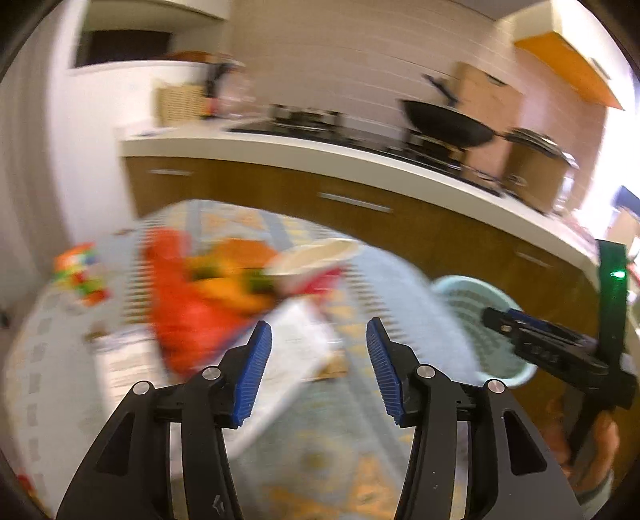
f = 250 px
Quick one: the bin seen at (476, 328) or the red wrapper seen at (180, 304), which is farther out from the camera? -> I think the bin.
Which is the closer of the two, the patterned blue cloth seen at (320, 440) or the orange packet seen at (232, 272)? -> the patterned blue cloth
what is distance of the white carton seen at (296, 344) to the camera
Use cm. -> The white carton seen at (296, 344) sits about 17.4 cm away.
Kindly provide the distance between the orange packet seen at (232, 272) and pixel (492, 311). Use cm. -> It comes to 26.0 cm.
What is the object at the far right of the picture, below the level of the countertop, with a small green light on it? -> It is a black handheld device or gripper, held by a person's hand.
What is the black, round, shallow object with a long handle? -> It is a frying pan or wok resting on the stove.
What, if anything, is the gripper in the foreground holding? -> Nothing
